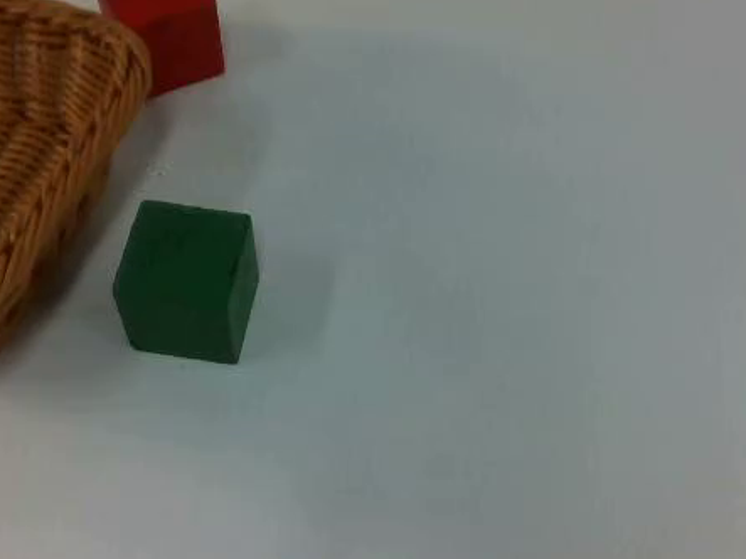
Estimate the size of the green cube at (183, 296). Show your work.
True span ≈ 6.4 cm
Edges: (175, 354), (196, 209)
Apparent span = sqrt((196 - 175)^2 + (354 - 209)^2) = 147 px
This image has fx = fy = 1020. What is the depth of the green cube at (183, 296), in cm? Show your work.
Distance from the camera = focal length * true span / apparent span = 1020 * 6.4 / 147 = 44.4 cm
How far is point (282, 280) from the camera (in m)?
0.479
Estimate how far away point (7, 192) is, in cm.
48.7
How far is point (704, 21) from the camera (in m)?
0.574
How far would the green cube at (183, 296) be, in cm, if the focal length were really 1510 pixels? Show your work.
Distance from the camera = focal length * true span / apparent span = 1510 * 6.4 / 147 = 65.7 cm
